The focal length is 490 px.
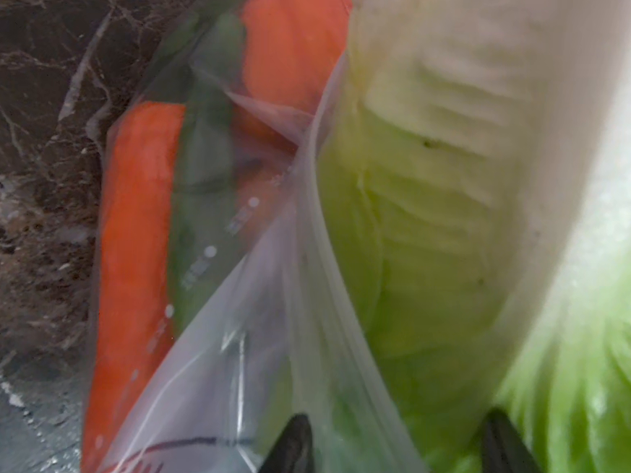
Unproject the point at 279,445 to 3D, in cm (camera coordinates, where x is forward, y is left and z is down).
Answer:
(9.0, 0.5, 3.2)

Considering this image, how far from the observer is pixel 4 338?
0.195 metres

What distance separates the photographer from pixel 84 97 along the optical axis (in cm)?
19.7

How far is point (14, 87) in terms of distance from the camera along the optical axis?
0.185 metres

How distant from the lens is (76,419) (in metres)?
0.212

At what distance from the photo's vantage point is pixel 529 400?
0.083 metres

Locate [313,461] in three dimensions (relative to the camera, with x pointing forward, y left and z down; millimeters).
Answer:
(100, -1, 39)

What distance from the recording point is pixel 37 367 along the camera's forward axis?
0.202 meters

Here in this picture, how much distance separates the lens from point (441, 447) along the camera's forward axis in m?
0.092

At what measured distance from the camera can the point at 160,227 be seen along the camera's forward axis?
6.54 inches

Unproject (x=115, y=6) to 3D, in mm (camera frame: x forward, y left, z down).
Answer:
(198, 78, -86)

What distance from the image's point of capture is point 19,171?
7.46 inches
